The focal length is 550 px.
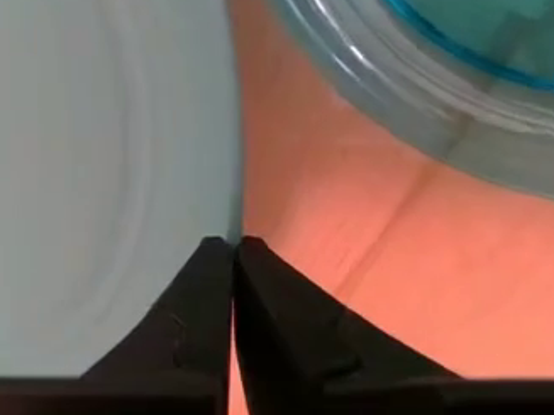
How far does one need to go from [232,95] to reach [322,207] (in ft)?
0.119

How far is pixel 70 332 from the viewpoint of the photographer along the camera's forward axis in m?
0.159

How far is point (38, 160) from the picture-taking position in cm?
14.9

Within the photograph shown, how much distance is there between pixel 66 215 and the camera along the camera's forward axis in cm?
15.2

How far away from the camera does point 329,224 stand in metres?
0.145

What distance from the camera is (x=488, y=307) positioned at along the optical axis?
0.144 m

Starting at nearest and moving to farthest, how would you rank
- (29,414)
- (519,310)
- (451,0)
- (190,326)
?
(29,414) < (190,326) < (451,0) < (519,310)

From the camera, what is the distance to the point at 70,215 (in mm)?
152

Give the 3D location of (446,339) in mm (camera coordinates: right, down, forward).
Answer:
(41, 33, 149)

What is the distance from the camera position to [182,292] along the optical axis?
8.0 cm

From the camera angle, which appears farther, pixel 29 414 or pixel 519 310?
pixel 519 310

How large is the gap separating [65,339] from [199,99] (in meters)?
0.084

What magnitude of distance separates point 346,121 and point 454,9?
0.107 ft

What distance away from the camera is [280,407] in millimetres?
74

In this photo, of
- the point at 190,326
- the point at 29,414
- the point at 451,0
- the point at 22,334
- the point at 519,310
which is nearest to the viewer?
the point at 29,414

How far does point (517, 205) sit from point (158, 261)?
0.087m

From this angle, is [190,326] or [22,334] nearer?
[190,326]

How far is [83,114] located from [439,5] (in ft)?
0.296

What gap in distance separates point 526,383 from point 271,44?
4.21 inches

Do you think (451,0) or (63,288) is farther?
(63,288)

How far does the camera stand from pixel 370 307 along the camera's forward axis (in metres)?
0.150

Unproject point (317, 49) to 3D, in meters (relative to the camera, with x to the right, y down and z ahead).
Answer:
(0.009, -0.037, 0.131)

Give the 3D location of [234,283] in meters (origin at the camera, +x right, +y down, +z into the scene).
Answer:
(-0.007, 0.012, 0.088)
